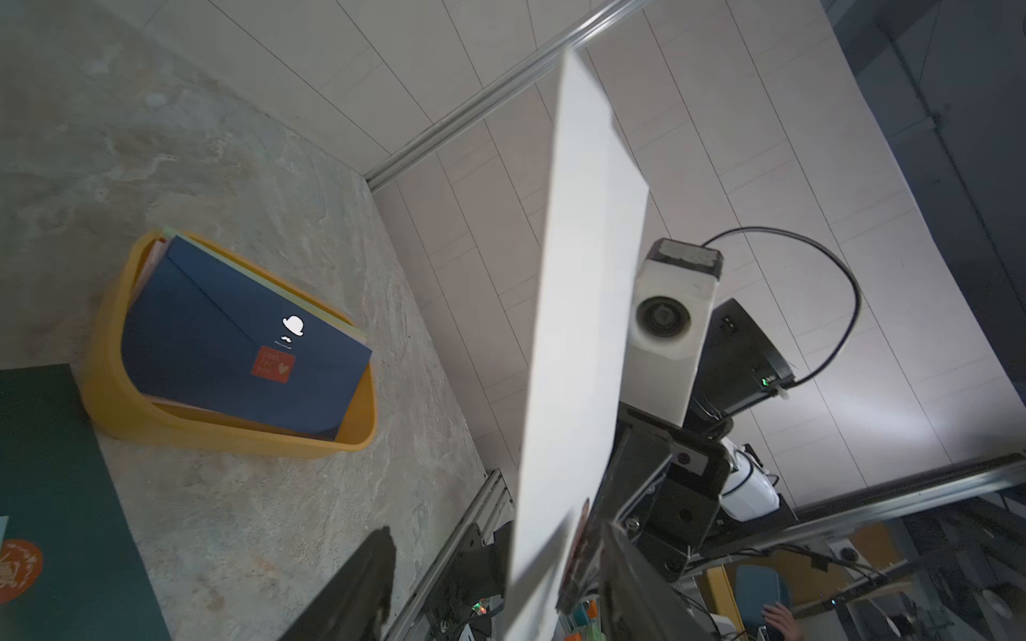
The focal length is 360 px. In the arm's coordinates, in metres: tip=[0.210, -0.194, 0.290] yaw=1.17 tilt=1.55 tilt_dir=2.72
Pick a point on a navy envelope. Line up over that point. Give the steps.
Navy envelope: at (233, 338)
Where the gripper would land: below the image
Offset right in the image ≈ -0.064 m
Offset up in the image ≈ 0.210 m
Image right, in the arm's axes = (cos(yaw), sin(yaw)) = (cos(1.17), sin(1.17)) = (0.390, 0.921)
Image up, in the arm's axes = (-sin(yaw), cos(yaw)) = (-0.921, 0.390)
Move = offset right * image right + offset up * image up = -0.064 * (0.390, 0.921) + 0.210 * (-0.921, 0.390) = (-0.218, 0.023) m
Target = tip + move = (0.210, -0.194) + (-0.218, 0.023) = (-0.008, -0.171) m
Distance to move = sqrt((-0.218)^2 + 0.023^2) = 0.219 m
Lined up before the move (within 0.02 m)? 0.219 >= 0.02, so no
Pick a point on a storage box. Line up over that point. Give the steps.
Storage box: at (111, 388)
Where the gripper would land: below the image
Offset right in the image ≈ -0.085 m
Offset up in the image ≈ 0.126 m
Image right, in the arm's axes = (cos(yaw), sin(yaw)) = (cos(1.17), sin(1.17)) = (0.390, 0.921)
Image up, in the arm's axes = (-sin(yaw), cos(yaw)) = (-0.921, 0.390)
Move = offset right * image right + offset up * image up = -0.085 * (0.390, 0.921) + 0.126 * (-0.921, 0.390) = (-0.149, -0.029) m
Target = tip + move = (0.210, -0.194) + (-0.149, -0.029) = (0.061, -0.223) m
Distance to move = sqrt((-0.149)^2 + (-0.029)^2) = 0.152 m
Lined up before the move (within 0.02 m)? 0.152 >= 0.02, so no
